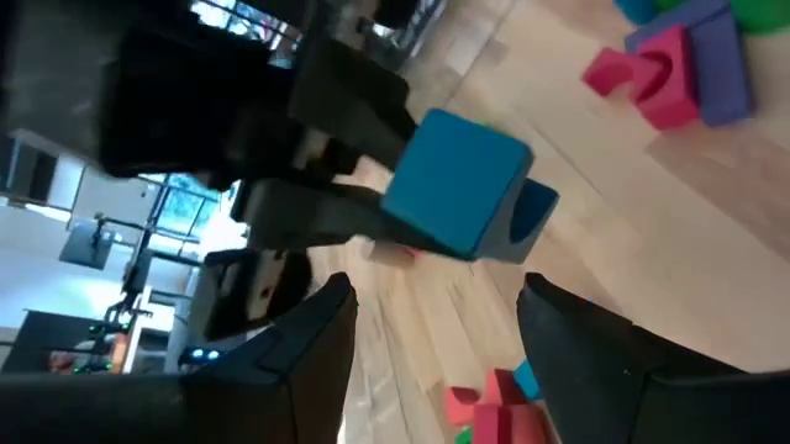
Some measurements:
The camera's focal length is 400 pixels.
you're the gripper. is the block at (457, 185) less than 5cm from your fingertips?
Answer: Yep.
